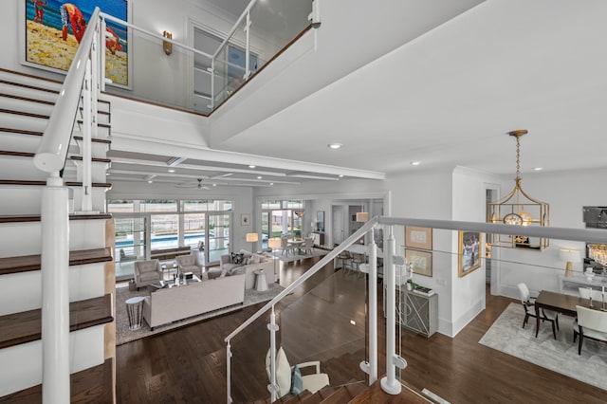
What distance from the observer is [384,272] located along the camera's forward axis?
1.40m

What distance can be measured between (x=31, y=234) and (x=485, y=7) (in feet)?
7.17

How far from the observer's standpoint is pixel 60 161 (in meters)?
0.47

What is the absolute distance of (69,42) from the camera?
3197mm

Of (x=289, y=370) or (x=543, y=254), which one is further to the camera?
(x=543, y=254)

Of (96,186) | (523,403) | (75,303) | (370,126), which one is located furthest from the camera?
(370,126)

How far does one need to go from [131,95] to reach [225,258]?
6.30 m

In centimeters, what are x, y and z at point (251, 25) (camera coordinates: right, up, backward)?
(-47, 162, -221)

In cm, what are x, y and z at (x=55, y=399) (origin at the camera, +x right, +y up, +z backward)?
(-45, -36, -43)

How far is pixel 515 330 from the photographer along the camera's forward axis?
1077 millimetres

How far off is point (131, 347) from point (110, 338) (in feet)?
12.0

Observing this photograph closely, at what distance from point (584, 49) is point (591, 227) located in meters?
5.87

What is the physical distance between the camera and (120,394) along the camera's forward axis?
298cm

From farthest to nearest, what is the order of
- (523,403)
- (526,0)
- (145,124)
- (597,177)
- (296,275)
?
(296,275)
(597,177)
(145,124)
(523,403)
(526,0)

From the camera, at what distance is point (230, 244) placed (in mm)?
9844

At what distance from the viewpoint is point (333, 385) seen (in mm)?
2049

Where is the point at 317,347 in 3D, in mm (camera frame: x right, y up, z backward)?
(194, -2058, -3412)

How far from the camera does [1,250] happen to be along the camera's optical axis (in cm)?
116

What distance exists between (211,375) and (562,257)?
668 centimetres

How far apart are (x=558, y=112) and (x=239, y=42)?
2.75 m

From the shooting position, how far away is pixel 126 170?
15.7 feet

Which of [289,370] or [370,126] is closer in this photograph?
[370,126]

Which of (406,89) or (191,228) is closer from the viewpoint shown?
(406,89)
